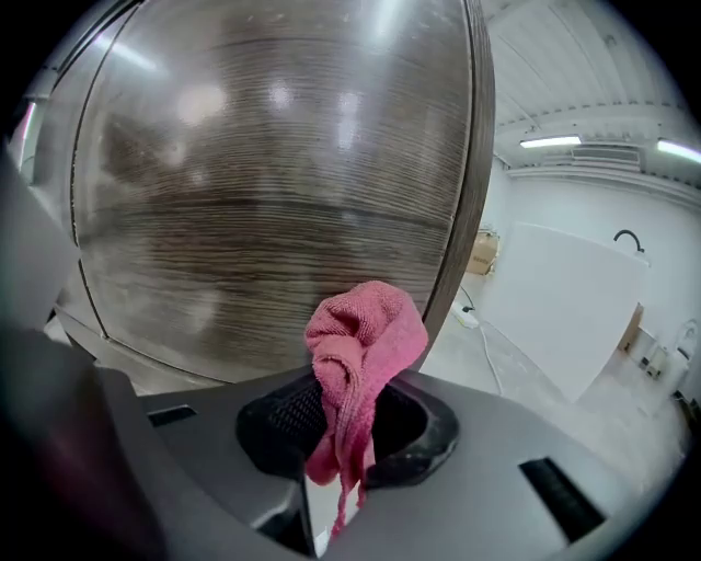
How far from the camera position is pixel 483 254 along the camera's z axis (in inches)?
77.56

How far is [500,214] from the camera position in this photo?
101.60 inches
